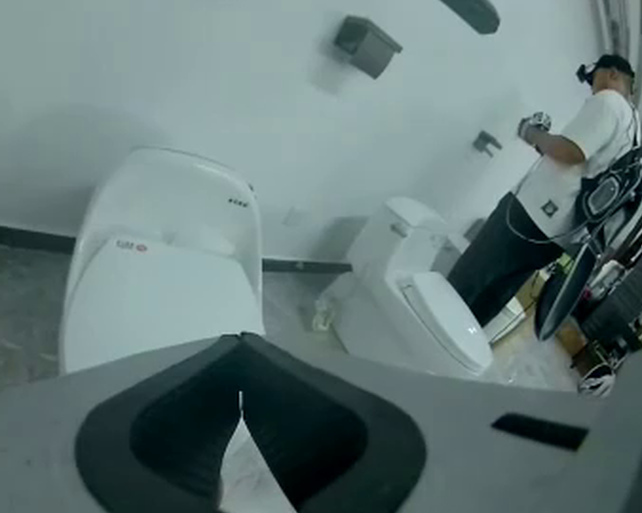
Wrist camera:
[request] Compared with pixel column 33, row 94, is pixel column 462, row 192 closer to the camera?
A. No
B. Yes
[reply] A
[request] What's the camera depth reading for pixel column 285, row 204?
A. 1.15m
B. 0.51m
C. 0.77m
[reply] A
[request] In this picture, how far from the camera is pixel column 470, row 225?
A. 0.63m
B. 2.36m
C. 0.98m
D. 1.52m
[reply] B
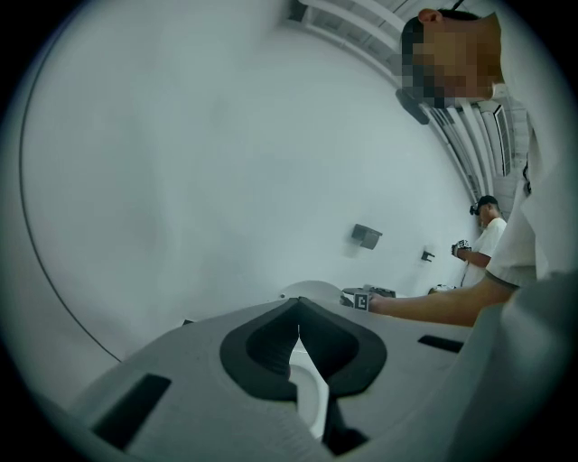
[request] Compared with pixel column 375, row 306, is pixel column 405, row 286 closer to the camera?
A. No
B. Yes
[reply] A
[request] What's the camera depth reading for pixel column 265, row 231?
A. 2.36m
B. 0.76m
C. 1.34m
[reply] B
[request] In this picture, how far from the camera is pixel column 284, row 196?
A. 0.74m
B. 1.14m
[reply] A
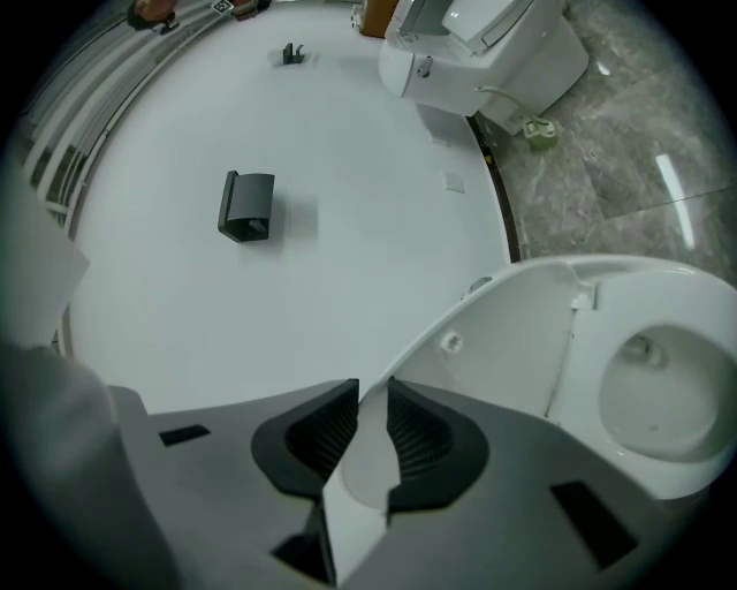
[request] What's the camera depth reading for pixel column 378, row 305?
A. 1.46m
B. 0.50m
C. 0.86m
[reply] B
[request] In this picture, how far from the camera is pixel column 301, row 274?
A. 2.14m
B. 0.46m
C. 0.99m
D. 4.60m
[reply] B
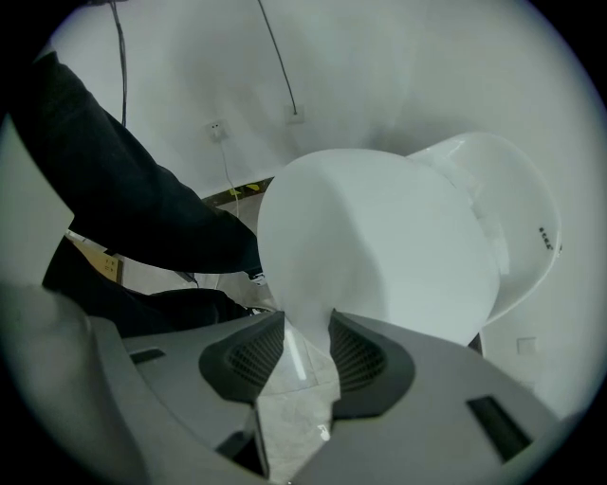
[request] What's the camera depth reading for pixel column 251, row 186?
A. 0.48m
B. 1.15m
C. 0.75m
[reply] C
[request] In this picture, how far from the camera is pixel column 421, row 134?
A. 0.25m
B. 0.99m
C. 0.13m
D. 0.50m
[reply] D
